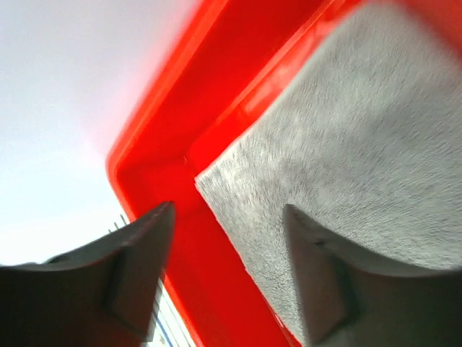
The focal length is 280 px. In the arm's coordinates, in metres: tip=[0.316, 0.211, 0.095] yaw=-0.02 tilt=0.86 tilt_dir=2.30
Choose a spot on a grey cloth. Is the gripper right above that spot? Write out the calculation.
Grey cloth: at (356, 146)
Spot straight below the gripper: (283, 185)
Gap right in the image: about 0.045 m
Gap up in the image: about 0.034 m
Image right, in the arm's axes = (cos(yaw), sin(yaw)) = (cos(-0.02), sin(-0.02)) = (1.000, -0.020)
Image up, in the arm's axes = (-sin(yaw), cos(yaw)) = (0.020, 1.000)
Move = gap right * image right + gap up * image up = 0.045 * (1.000, -0.020) + 0.034 * (0.020, 1.000) = (0.046, 0.033) m
Goal = tip + move = (0.316, 0.211) + (0.046, 0.033) = (0.362, 0.244) m
Distance to move = sqrt(0.046^2 + 0.033^2) = 0.057 m
Lined up (within 0.02 m)? 0.057 >= 0.02, so no
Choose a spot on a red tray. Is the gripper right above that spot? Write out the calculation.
Red tray: at (241, 50)
Spot straight below the gripper: (283, 185)
Gap right in the image: about -0.023 m
Gap up in the image: about 0.087 m
Image right, in the arm's axes = (cos(yaw), sin(yaw)) = (cos(-0.02), sin(-0.02)) = (1.000, -0.020)
Image up, in the arm's axes = (-sin(yaw), cos(yaw)) = (0.020, 1.000)
Move = gap right * image right + gap up * image up = -0.023 * (1.000, -0.020) + 0.087 * (0.020, 1.000) = (-0.021, 0.087) m
Goal = tip + move = (0.316, 0.211) + (-0.021, 0.087) = (0.295, 0.298) m
Distance to move = sqrt((-0.021)^2 + 0.087^2) = 0.089 m
Lined up (within 0.02 m)? 0.089 >= 0.02, so no
